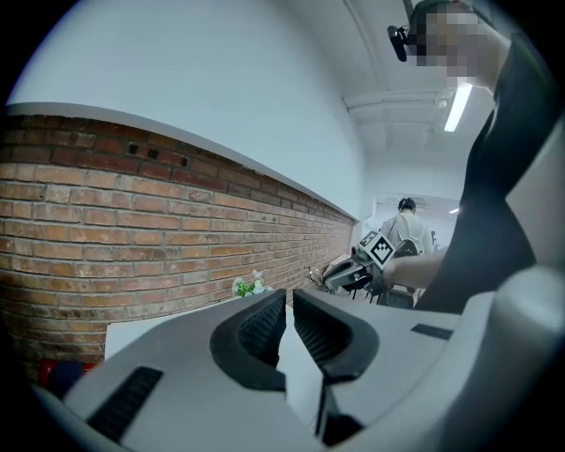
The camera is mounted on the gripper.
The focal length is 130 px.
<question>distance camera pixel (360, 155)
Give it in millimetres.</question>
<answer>2191</answer>
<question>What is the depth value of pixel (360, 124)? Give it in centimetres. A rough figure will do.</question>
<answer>189</answer>
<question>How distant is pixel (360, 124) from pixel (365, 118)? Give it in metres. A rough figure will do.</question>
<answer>0.18</answer>
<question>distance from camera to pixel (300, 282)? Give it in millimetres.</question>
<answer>1224</answer>
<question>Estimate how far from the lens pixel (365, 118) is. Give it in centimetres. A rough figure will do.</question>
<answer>171</answer>
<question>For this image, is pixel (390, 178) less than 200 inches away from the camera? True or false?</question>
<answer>True.</answer>
